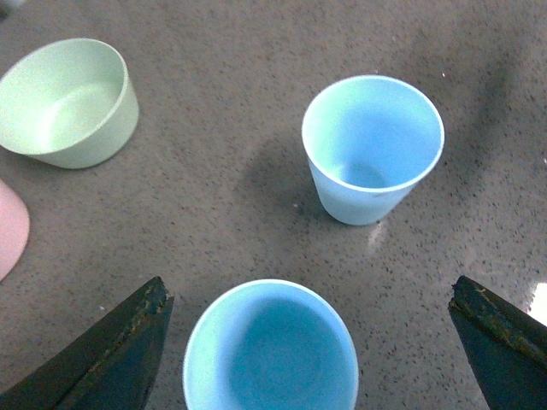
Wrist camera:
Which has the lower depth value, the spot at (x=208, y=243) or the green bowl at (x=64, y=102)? the spot at (x=208, y=243)
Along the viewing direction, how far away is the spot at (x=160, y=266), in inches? 10.1 in
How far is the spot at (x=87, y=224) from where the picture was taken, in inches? 10.9 in
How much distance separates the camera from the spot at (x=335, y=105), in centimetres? 20.5 cm
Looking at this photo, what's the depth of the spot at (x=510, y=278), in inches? 8.9 in
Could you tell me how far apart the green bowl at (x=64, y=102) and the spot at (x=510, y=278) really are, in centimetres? 40.3 cm
